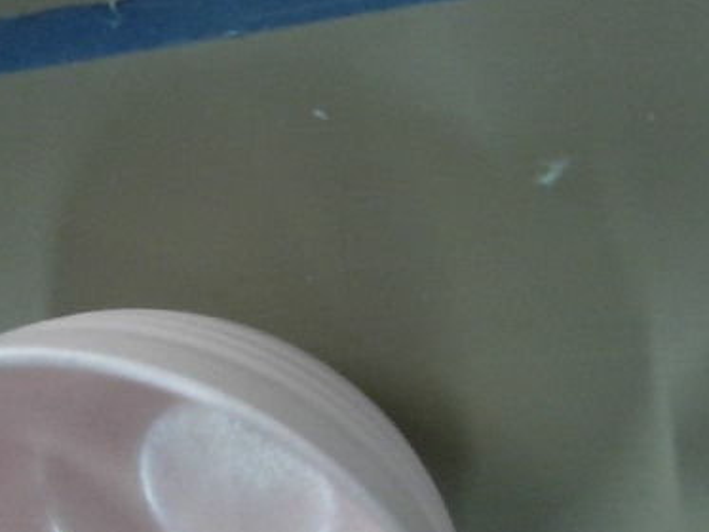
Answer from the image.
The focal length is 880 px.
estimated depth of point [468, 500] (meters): 0.179
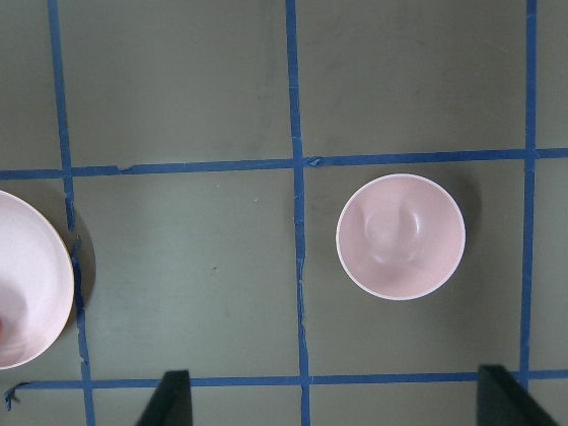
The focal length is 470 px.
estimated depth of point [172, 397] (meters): 0.128
